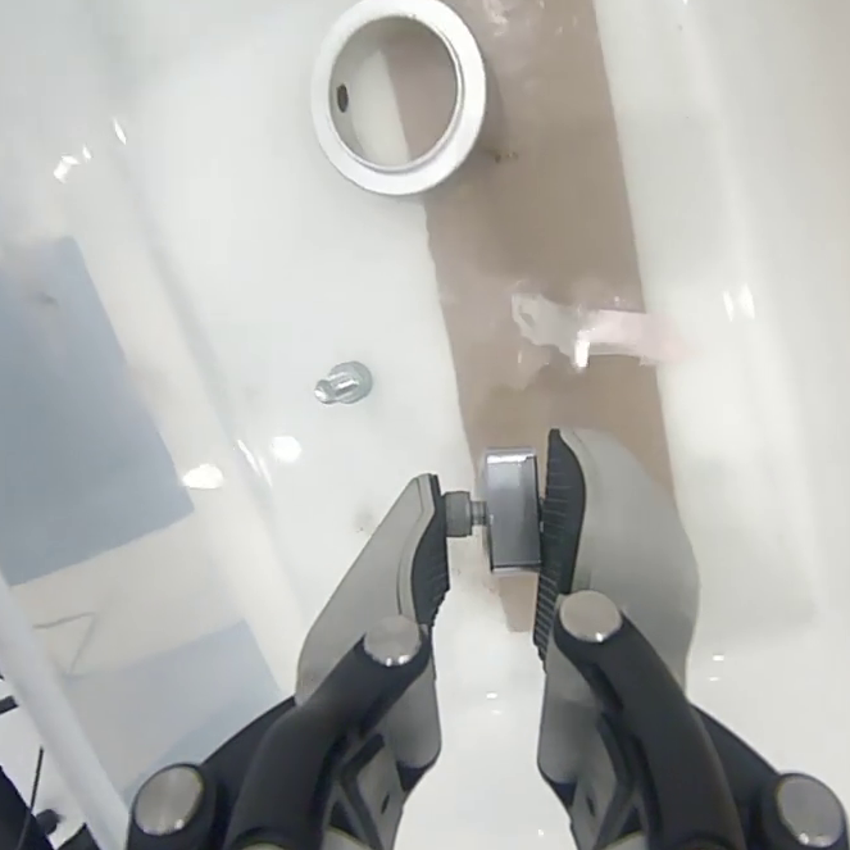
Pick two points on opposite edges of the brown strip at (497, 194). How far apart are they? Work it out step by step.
Real span ~ 5.6 cm
Edges: (426, 209), (622, 170)
Span in the image = sqrt((622 - 426)**2 + (209 - 170)**2) = 200 px
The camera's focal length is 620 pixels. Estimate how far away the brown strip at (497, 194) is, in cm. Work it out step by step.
Distance = focal length * real span / span in the image = 620 * 5.6 / 200 = 17.4 cm
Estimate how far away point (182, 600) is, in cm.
23.6
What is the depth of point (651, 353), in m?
0.181
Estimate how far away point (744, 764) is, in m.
0.077
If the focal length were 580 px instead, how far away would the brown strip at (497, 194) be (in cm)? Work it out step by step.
Distance = focal length * real span / span in the image = 580 * 5.6 / 200 = 16.2 cm
